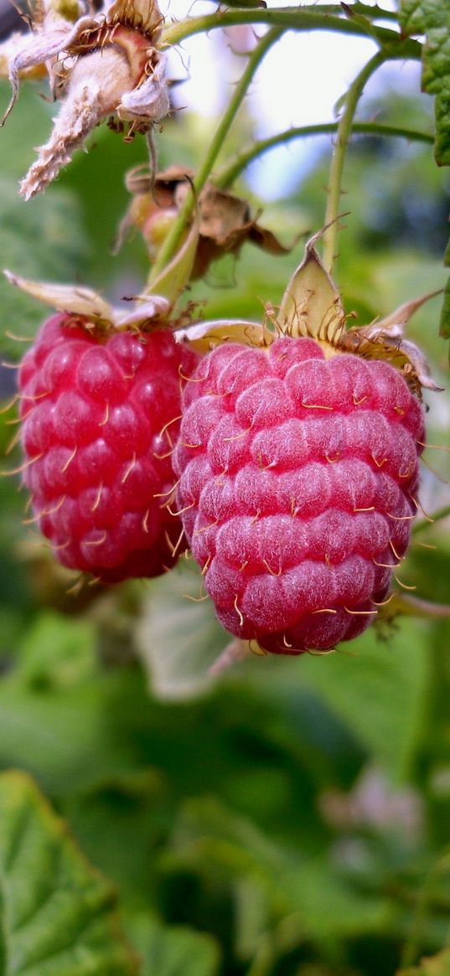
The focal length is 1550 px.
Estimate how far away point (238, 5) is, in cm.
11.0
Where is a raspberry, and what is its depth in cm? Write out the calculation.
Position in the image: (297, 489)
Endpoints: (294, 340), (300, 650)
Apparent size = √((300 - 294)² + (650 - 340)²) = 310 px
Actual size ≈ 2.1 cm
Depth = focal length × actual size / apparent size = 1550 × 2.1 / 310 = 10.5 cm
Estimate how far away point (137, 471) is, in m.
0.12
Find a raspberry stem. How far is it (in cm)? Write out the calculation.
Position in the image: (213, 152)
Endpoints: (148, 287), (273, 28)
Apparent size = √((273 - 148)² + (287 - 28)²) = 288 px
Actual size ≈ 2.2 cm
Depth = focal length × actual size / apparent size = 1550 × 2.2 / 288 = 11.8 cm
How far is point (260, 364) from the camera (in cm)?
10.9
